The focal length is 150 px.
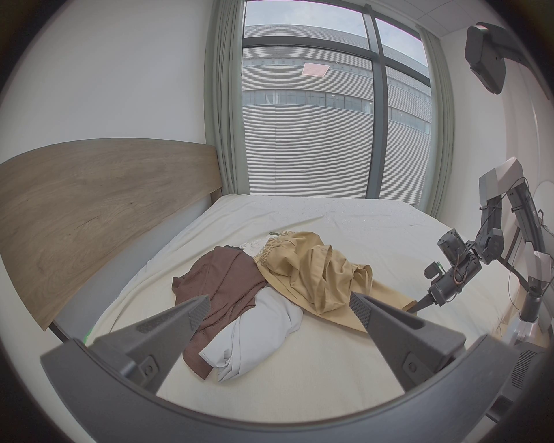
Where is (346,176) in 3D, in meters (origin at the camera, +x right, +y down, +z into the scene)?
(0.762, -0.493, 1.480)

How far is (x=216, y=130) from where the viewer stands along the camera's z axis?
3.727 feet

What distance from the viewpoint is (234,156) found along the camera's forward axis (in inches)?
48.51

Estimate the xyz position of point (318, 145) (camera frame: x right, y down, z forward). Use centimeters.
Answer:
(43.5, -76.8, 136.3)

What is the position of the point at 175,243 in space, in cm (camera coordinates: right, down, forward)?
(-45.4, 9.7, 59.6)

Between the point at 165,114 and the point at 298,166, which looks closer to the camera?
the point at 165,114

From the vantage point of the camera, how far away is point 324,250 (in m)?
0.407

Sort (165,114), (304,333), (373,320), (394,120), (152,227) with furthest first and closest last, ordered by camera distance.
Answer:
(394,120) > (165,114) > (152,227) > (304,333) > (373,320)

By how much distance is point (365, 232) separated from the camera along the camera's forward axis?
2.389 ft

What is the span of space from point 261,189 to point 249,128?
0.623m

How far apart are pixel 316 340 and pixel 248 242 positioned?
452 mm

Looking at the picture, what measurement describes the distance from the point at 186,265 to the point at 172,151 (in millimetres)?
616

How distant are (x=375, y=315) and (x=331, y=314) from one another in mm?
329

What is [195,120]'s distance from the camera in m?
0.952

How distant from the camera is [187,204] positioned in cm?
81.7

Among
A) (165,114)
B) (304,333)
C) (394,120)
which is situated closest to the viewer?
(304,333)

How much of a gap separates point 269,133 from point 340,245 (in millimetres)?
1239

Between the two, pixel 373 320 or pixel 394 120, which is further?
pixel 394 120

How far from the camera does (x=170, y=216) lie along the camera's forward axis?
0.659 meters

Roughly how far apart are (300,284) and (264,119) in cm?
147.0

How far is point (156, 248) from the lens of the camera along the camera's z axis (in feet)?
1.846

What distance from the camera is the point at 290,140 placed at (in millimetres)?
1348
